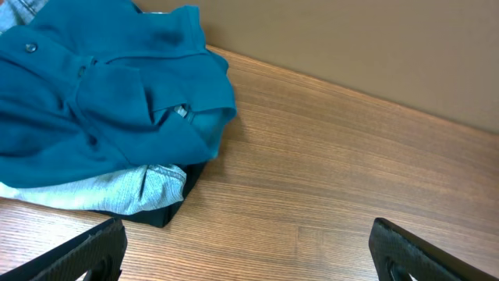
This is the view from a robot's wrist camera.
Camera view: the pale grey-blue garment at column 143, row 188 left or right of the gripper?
left
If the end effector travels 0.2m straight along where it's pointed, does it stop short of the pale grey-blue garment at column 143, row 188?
no
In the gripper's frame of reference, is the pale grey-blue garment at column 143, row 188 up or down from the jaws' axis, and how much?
down 0.078m
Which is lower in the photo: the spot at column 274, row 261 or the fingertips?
the spot at column 274, row 261
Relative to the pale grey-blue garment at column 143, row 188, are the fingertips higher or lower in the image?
lower
